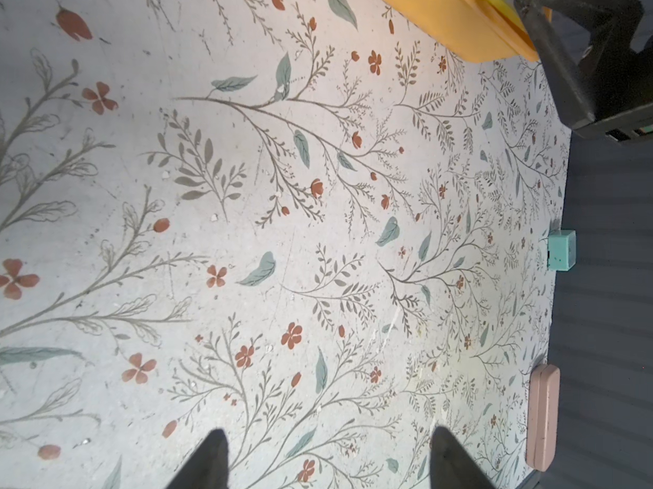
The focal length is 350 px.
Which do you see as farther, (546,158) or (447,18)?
(546,158)

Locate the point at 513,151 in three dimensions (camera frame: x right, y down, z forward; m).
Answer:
(0.255, -0.120, 0.486)

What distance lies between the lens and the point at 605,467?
25.55 inches

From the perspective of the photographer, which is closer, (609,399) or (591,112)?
(591,112)

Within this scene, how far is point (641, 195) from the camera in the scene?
2.149ft

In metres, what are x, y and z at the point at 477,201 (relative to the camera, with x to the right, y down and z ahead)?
(0.177, -0.047, 0.417)

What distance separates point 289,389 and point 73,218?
0.156 m

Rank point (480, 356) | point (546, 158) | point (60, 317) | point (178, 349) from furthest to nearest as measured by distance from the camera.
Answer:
point (546, 158)
point (480, 356)
point (178, 349)
point (60, 317)

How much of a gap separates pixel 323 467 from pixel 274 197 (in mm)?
190

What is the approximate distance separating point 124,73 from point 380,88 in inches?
7.31

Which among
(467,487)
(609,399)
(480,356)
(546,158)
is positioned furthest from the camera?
(609,399)

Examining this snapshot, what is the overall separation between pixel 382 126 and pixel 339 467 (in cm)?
25.4

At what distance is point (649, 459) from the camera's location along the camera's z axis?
610 millimetres

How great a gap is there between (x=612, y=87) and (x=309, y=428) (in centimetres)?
26.5

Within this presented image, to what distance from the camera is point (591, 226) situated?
2.298 feet

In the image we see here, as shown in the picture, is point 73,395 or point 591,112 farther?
point 591,112

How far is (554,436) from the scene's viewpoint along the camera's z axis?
63.3 cm

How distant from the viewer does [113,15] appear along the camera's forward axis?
15.1cm

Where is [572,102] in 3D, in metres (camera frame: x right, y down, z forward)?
(0.132, -0.071, 0.191)

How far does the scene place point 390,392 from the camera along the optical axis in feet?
1.040

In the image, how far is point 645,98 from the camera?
0.546 feet

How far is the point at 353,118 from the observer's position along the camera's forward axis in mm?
260

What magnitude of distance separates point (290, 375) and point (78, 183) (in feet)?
0.515
